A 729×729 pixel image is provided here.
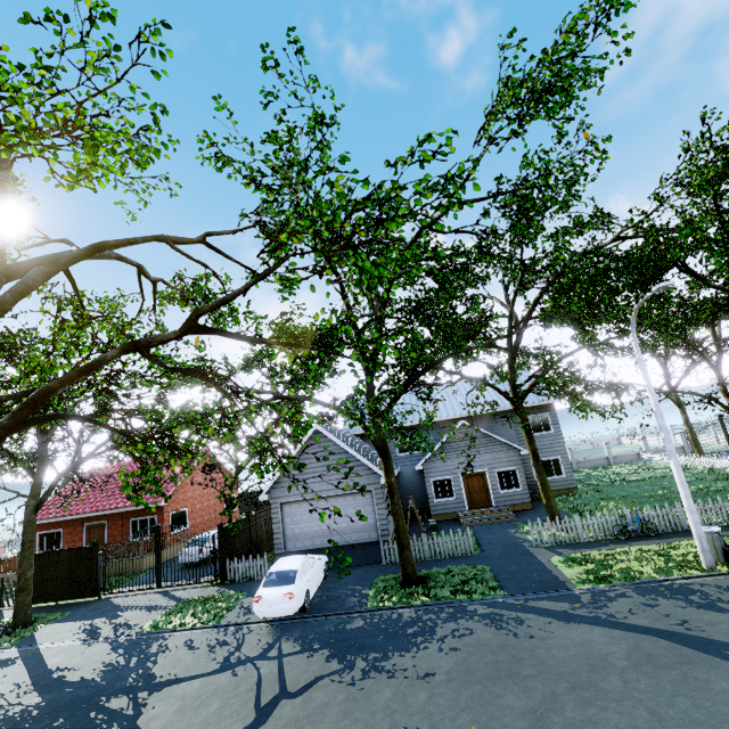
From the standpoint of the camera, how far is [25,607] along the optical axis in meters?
15.6

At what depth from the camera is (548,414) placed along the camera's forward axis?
25.6m

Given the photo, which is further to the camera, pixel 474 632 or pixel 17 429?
pixel 474 632

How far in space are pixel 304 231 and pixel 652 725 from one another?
9862mm

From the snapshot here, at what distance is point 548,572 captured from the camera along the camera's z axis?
505 inches

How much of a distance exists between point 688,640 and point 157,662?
1393 centimetres

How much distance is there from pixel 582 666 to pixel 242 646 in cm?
923

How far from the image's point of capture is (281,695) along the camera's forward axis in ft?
27.6

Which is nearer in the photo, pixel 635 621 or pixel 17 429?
pixel 17 429

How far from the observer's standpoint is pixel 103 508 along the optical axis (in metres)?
24.1

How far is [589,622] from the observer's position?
9.45 m

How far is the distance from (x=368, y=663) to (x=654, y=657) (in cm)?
634

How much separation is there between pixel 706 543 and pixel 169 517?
90.0ft

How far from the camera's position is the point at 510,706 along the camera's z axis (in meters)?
7.01

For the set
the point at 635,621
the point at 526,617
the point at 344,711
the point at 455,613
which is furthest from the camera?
the point at 455,613

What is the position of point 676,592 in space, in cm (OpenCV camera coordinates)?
(877, 643, 1026)

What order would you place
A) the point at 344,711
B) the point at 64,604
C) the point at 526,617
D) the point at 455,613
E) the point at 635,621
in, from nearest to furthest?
the point at 344,711
the point at 635,621
the point at 526,617
the point at 455,613
the point at 64,604

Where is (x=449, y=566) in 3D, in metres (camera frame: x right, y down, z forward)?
(3.36, 8.00, 14.43)

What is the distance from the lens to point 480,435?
23.2 metres

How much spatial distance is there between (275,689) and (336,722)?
2.15m

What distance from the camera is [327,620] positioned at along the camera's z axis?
1198 centimetres

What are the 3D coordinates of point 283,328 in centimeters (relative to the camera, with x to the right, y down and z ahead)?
(-331, -146, 1480)

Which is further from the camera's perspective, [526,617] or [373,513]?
[373,513]
